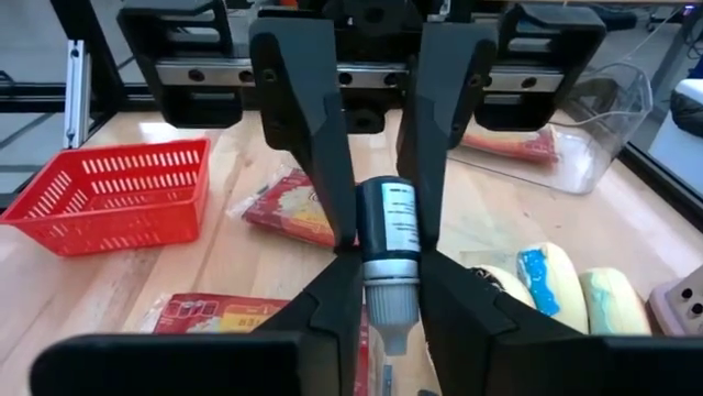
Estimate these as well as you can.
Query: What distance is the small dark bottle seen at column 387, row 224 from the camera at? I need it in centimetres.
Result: Roughly 10.1cm from the viewpoint.
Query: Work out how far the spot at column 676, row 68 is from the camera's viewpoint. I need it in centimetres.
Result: Looks like 225.3cm.
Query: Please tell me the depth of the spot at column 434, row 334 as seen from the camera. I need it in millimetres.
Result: Maybe 87mm.
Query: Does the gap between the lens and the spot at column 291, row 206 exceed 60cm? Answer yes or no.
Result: no
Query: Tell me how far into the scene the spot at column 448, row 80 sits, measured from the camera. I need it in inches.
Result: Looks like 5.0in.
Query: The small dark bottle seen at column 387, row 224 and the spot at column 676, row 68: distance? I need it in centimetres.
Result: It comes to 308.9cm.
